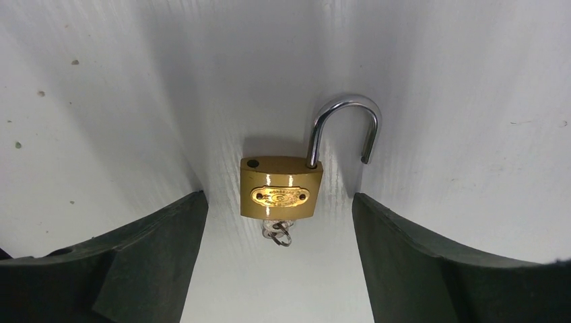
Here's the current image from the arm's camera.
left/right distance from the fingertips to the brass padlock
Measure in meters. Approximately 0.001m right.
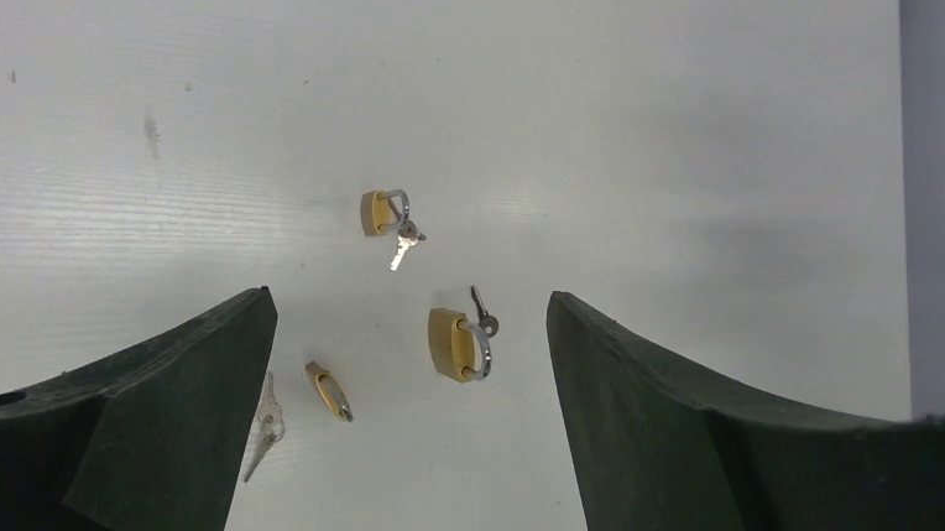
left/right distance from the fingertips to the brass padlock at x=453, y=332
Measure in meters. Approximately 0.020m right.
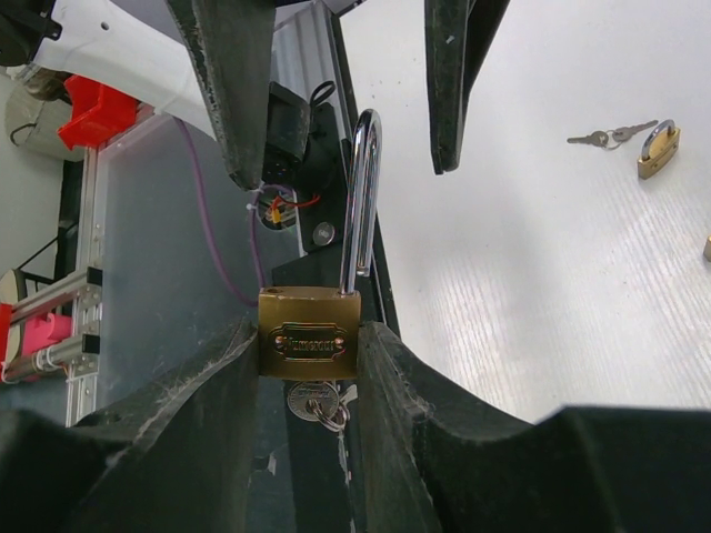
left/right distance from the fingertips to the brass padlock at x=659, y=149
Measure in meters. Approximately 0.277m right.
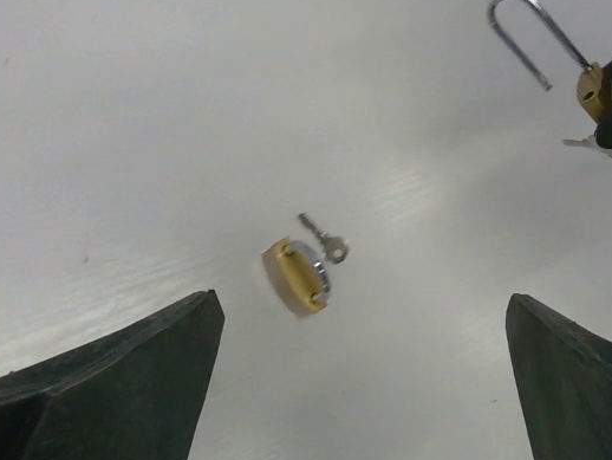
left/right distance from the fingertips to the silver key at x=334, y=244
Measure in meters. Approximately 0.029m left.
